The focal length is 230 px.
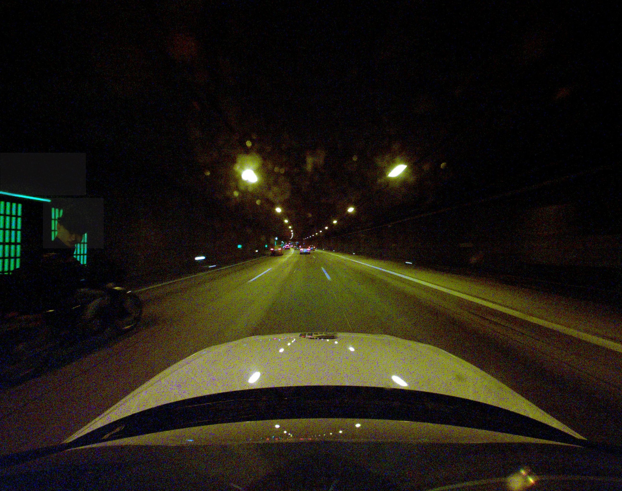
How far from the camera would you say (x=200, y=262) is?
658 inches

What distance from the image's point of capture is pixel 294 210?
78.0ft

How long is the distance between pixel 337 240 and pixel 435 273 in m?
46.8

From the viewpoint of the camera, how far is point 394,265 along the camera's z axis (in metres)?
16.4

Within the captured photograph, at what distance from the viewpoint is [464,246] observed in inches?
491

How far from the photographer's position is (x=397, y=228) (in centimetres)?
2199

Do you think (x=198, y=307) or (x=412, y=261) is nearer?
(x=198, y=307)

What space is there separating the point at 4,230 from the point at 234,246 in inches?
731

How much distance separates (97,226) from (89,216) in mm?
496

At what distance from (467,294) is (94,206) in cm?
1277

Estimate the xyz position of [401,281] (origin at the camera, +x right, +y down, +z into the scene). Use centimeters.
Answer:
(342, 147, 925)

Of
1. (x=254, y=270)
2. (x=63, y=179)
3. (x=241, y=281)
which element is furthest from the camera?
(x=254, y=270)

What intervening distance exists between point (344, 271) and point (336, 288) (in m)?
5.36

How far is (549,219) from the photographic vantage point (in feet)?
26.5

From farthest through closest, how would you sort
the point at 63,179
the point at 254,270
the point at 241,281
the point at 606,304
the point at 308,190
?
the point at 308,190 → the point at 254,270 → the point at 241,281 → the point at 63,179 → the point at 606,304

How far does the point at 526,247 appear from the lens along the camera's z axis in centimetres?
892

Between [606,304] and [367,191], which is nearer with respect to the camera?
[606,304]

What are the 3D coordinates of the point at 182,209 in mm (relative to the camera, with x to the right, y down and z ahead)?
(-8096, -2090, 14215)

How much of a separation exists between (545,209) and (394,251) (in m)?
14.4

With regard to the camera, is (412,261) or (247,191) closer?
(247,191)

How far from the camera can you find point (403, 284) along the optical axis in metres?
8.68

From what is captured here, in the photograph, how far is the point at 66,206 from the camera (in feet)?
24.4

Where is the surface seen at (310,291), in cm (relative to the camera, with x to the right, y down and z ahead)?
(-16, 151, 745)
